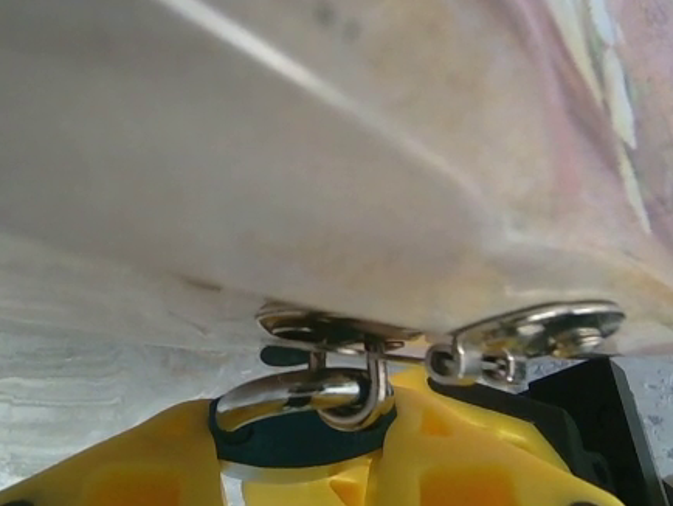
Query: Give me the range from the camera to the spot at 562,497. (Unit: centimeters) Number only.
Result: 6.7
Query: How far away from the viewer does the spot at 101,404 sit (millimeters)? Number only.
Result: 182
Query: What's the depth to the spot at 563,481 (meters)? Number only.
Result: 0.069
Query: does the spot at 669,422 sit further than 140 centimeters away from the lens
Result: No
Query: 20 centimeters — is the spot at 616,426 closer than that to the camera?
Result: Yes
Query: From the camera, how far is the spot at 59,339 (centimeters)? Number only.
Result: 16.6
